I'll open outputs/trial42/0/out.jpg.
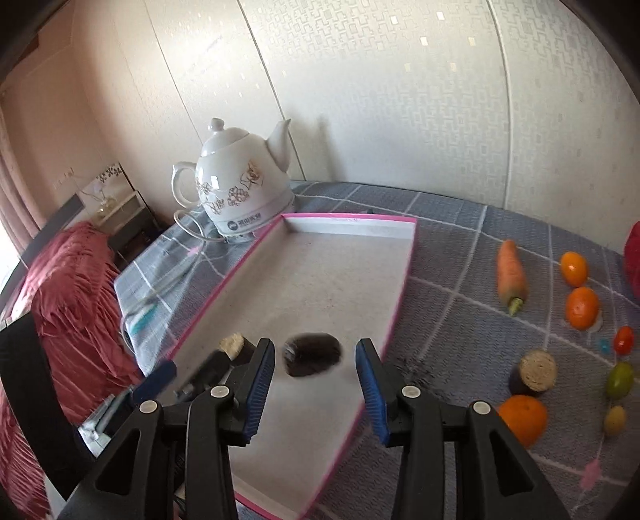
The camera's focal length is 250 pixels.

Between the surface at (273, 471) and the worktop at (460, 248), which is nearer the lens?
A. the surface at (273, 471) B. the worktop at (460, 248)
A. the surface at (273, 471)
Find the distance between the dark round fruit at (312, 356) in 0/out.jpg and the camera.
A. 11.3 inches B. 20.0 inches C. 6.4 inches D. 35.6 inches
C. 6.4 inches
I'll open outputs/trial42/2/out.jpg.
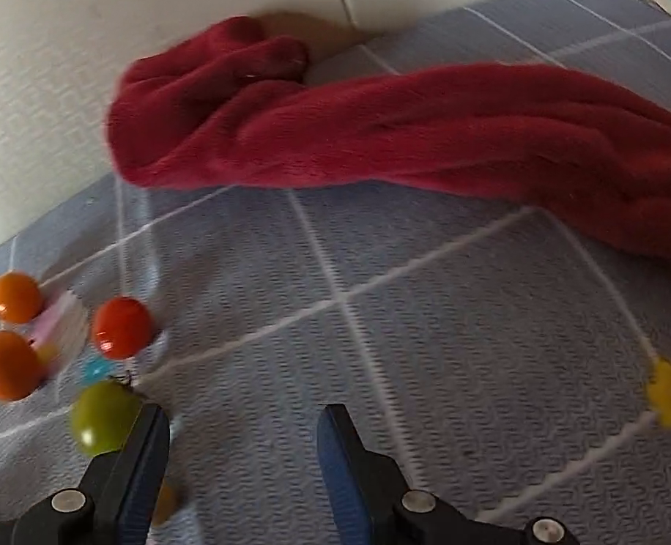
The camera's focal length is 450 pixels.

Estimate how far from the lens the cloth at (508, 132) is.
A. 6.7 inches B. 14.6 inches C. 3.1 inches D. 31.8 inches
A. 6.7 inches
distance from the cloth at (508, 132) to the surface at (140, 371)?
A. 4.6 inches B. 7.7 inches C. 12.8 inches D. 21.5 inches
B. 7.7 inches
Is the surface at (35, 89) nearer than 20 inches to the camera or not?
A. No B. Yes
B. Yes
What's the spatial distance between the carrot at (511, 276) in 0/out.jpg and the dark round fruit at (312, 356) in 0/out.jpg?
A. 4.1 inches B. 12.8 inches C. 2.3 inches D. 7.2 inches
D. 7.2 inches
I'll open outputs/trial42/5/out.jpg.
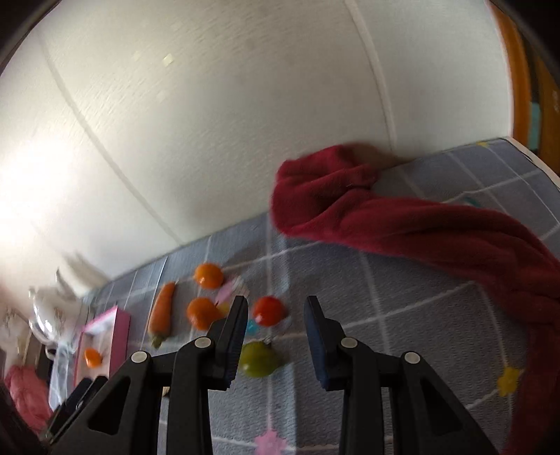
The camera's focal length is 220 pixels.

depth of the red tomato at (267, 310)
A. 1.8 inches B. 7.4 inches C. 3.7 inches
B. 7.4 inches
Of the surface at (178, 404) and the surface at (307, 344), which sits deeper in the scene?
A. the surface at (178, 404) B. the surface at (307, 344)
B. the surface at (307, 344)
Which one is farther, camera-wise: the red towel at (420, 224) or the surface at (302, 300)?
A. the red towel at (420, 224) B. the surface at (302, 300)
B. the surface at (302, 300)
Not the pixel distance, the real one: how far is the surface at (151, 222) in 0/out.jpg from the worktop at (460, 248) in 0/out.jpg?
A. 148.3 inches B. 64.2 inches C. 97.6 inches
C. 97.6 inches
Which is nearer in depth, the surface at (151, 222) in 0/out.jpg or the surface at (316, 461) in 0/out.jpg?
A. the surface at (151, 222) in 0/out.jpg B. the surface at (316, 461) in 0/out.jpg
B. the surface at (316, 461) in 0/out.jpg
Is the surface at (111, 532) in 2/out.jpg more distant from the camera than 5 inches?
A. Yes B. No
B. No
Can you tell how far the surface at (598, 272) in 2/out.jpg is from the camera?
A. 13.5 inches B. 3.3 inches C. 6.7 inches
C. 6.7 inches
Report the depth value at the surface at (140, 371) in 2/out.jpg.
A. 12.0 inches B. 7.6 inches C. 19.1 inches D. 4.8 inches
B. 7.6 inches
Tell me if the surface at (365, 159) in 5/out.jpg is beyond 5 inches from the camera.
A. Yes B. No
A. Yes
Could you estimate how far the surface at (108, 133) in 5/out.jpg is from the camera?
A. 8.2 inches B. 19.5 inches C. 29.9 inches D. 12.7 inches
A. 8.2 inches
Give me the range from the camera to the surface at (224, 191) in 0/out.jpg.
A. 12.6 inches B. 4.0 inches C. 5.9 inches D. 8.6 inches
A. 12.6 inches
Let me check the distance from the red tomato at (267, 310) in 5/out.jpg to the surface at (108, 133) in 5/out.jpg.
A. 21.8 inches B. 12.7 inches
B. 12.7 inches
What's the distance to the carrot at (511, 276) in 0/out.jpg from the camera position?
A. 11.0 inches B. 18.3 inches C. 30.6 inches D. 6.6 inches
D. 6.6 inches
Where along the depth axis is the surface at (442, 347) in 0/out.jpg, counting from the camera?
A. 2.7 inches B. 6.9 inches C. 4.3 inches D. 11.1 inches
B. 6.9 inches
